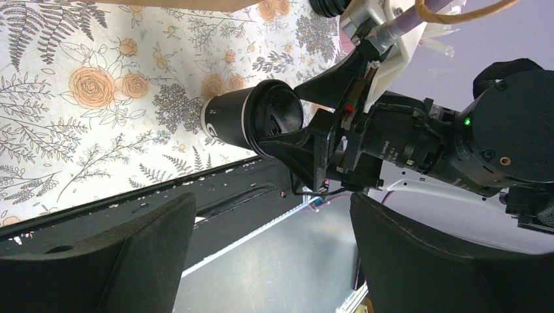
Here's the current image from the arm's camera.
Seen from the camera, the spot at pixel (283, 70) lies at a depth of 489 mm.
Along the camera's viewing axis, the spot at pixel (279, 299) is 565 mm out.
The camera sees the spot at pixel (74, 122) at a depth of 267 mm.
